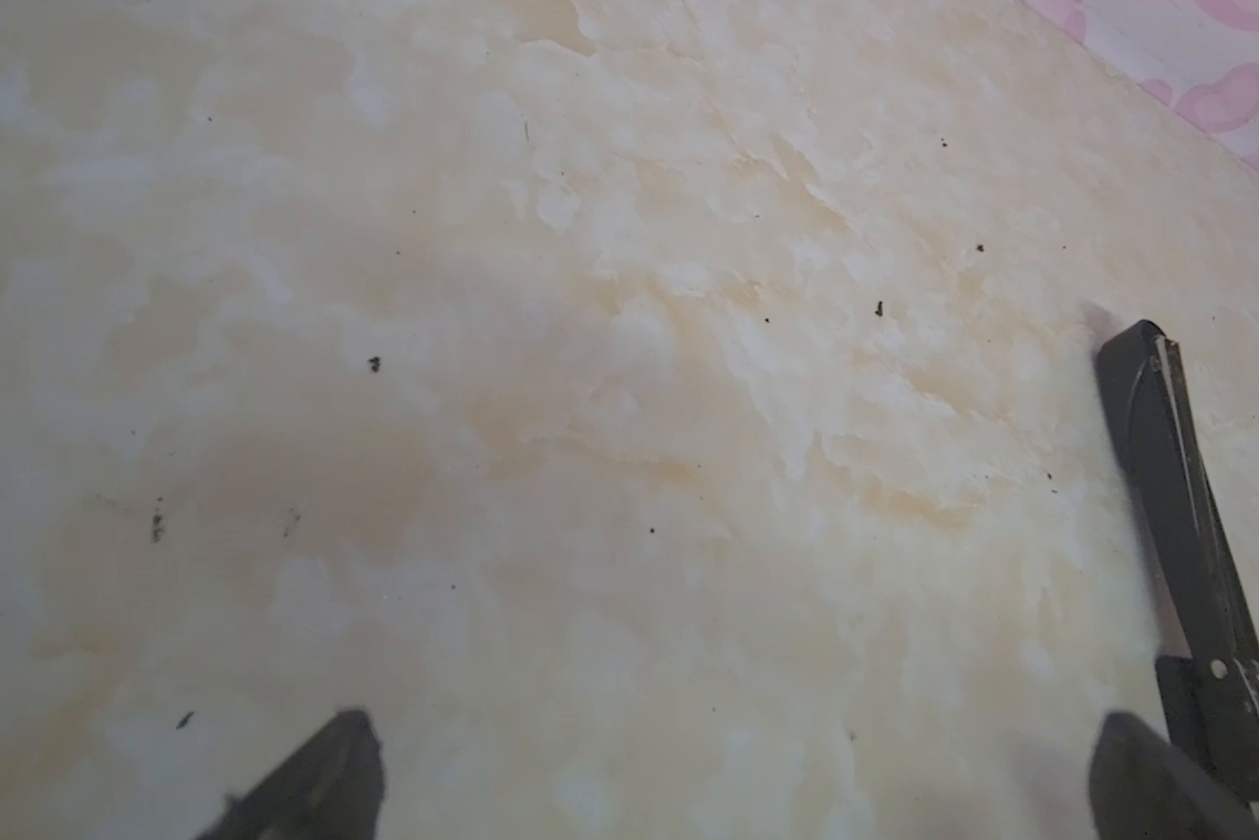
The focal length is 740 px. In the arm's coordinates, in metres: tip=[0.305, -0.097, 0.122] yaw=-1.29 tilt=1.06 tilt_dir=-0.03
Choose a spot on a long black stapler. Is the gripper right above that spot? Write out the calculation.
Long black stapler: at (1177, 517)
Where the gripper would land: (497, 770)
Error right in the picture ≈ 0.266 m
Error up in the picture ≈ 0.086 m
Picture right, in the arm's axes = (cos(yaw), sin(yaw)) = (cos(-1.29), sin(-1.29)) = (0.277, -0.961)
Picture up, in the arm's axes = (-sin(yaw), cos(yaw)) = (0.961, 0.277)
Move = error right × picture right + error up × picture up = 0.266 × (0.277, -0.961) + 0.086 × (0.961, 0.277) = (0.156, -0.232) m
Goal = tip + move = (0.305, -0.097) + (0.156, -0.232) = (0.461, -0.329) m
Length of the move = √(0.156² + (-0.232)²) = 0.280 m
Lined up (within 0.02 m)? 0.280 ≥ 0.02, so no
